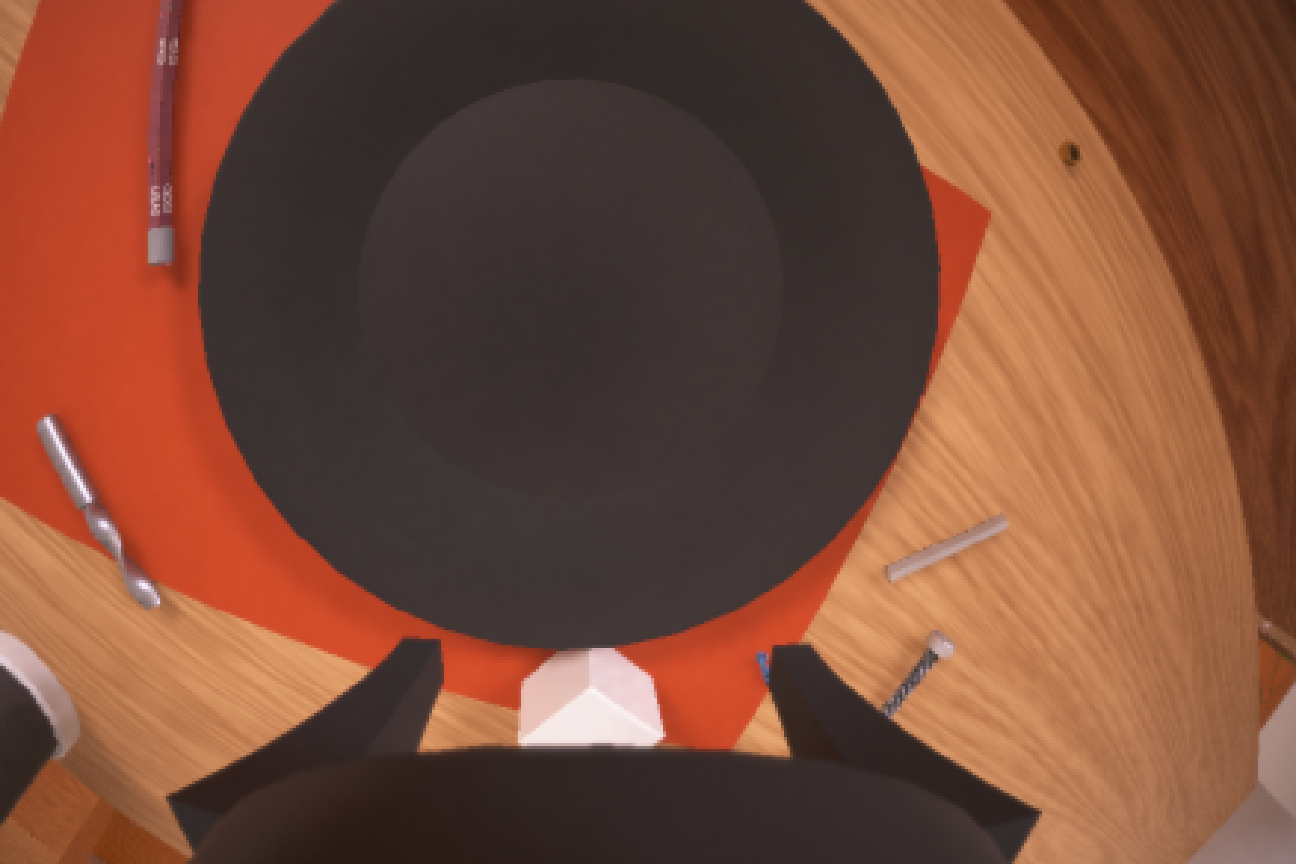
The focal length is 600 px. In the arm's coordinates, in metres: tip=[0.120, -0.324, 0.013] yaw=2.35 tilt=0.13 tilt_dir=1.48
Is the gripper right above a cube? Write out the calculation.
Cube: at (590, 702)
Going straight down, the gripper lands at: (583, 466)
Offset right in the picture ≈ 0.001 m
Offset up in the picture ≈ -0.077 m
Picture right, in the arm's axes = (cos(yaw), sin(yaw)) = (cos(2.35), sin(2.35)) = (-0.703, 0.711)
Picture up, in the arm's axes = (-sin(yaw), cos(yaw)) = (-0.711, -0.703)
Move = offset right × picture right + offset up × picture up = 0.001 × (-0.703, 0.711) + (-0.077) × (-0.711, -0.703) = (0.054, 0.055) m
New position = tip + move = (0.120, -0.324) + (0.054, 0.055) = (0.174, -0.269) m
Length of the move = √(0.054² + 0.055²) = 0.077 m
Lined up (within 0.02 m)? 0.077 ≥ 0.02, so no
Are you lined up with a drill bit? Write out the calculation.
Drill bit: at (96, 510)
Going straight down, the gripper lands at: (583, 466)
Offset right in the picture ≈ -0.217 m
Offset up in the picture ≈ -0.019 m
Picture right, in the arm's axes = (cos(yaw), sin(yaw)) = (cos(2.35), sin(2.35)) = (-0.703, 0.711)
Picture up, in the arm's axes = (-sin(yaw), cos(yaw)) = (-0.711, -0.703)
Move = offset right × picture right + offset up × picture up = -0.217 × (-0.703, 0.711) + (-0.019) × (-0.711, -0.703) = (0.166, -0.141) m
New position = tip + move = (0.120, -0.324) + (0.166, -0.141) = (0.286, -0.465) m
Length of the move = √(0.166² + (-0.141)²) = 0.218 m
Lined up (within 0.02 m)? 0.218 ≥ 0.02, so no
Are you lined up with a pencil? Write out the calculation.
Pencil: at (164, 110)
Going straight down, the gripper lands at: (583, 466)
Offset right in the picture ≈ -0.154 m
Offset up in the picture ≈ 0.138 m
Picture right, in the arm's axes = (cos(yaw), sin(yaw)) = (cos(2.35), sin(2.35)) = (-0.703, 0.711)
Picture up, in the arm's axes = (-sin(yaw), cos(yaw)) = (-0.711, -0.703)
Move = offset right × picture right + offset up × picture up = -0.154 × (-0.703, 0.711) + 0.138 × (-0.711, -0.703) = (0.010, -0.207) m
New position = tip + move = (0.120, -0.324) + (0.010, -0.207) = (0.130, -0.531) m
Length of the move = √(0.010² + (-0.207)²) = 0.207 m
Lined up (within 0.02 m)? 0.207 ≥ 0.02, so no
